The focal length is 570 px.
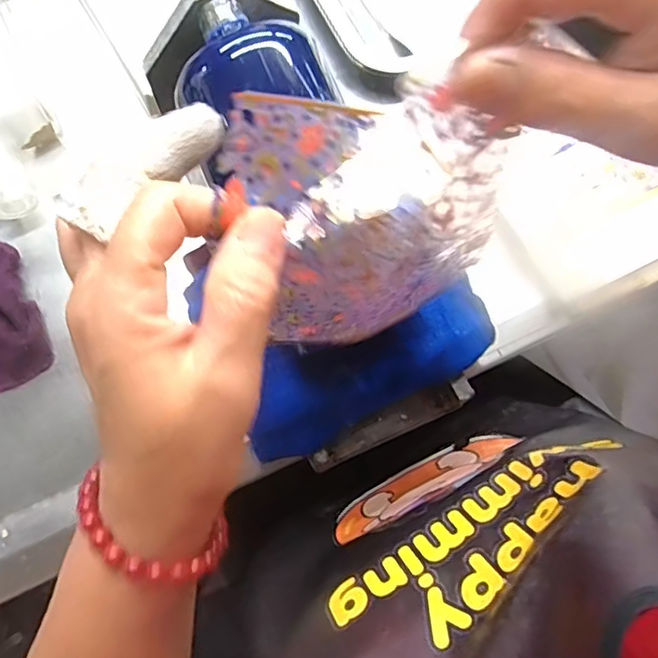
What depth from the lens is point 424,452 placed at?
0.40m

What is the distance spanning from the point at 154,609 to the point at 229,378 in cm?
9.0

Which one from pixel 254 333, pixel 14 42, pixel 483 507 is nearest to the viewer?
pixel 254 333

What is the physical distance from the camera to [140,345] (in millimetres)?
167

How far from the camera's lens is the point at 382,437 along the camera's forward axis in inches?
14.40

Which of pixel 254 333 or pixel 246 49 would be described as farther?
pixel 246 49

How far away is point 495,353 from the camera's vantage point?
1.283 feet

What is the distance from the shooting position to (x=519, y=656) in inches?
7.80

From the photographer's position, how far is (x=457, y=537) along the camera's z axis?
10.43 inches

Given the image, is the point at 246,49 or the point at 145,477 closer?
the point at 145,477

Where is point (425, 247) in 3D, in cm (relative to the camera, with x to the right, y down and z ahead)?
(3.5, -3.2, 22.1)

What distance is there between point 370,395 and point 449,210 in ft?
0.49

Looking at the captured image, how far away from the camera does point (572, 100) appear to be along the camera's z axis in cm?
16.6

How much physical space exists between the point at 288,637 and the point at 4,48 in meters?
0.42

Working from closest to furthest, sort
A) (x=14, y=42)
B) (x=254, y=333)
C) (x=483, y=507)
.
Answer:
(x=254, y=333), (x=483, y=507), (x=14, y=42)

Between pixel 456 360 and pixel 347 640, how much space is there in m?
0.16

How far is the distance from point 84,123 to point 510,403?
368 mm

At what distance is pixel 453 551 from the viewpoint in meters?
0.26

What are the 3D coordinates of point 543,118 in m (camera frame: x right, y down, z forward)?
(0.063, -0.063, 0.172)

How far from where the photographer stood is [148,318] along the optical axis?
16.8 centimetres

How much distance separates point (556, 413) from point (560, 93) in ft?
0.82

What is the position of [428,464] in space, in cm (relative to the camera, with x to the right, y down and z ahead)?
(6.1, 8.6, 38.7)
